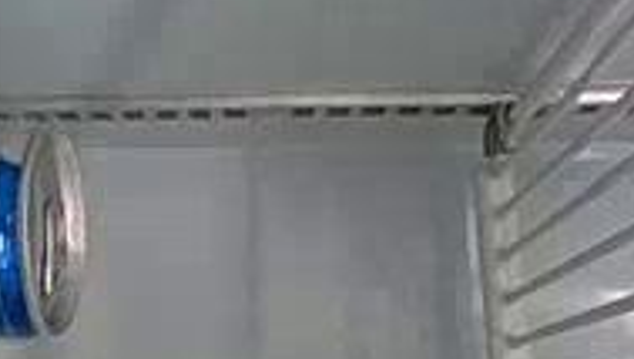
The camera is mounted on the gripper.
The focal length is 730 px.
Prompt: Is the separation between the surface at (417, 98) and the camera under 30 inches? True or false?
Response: True.

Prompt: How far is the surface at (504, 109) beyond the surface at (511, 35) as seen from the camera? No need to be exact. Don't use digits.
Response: Two inches.

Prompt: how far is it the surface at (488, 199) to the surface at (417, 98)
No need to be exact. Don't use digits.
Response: Two inches.

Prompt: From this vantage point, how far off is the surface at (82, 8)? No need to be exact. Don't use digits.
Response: Nine inches.

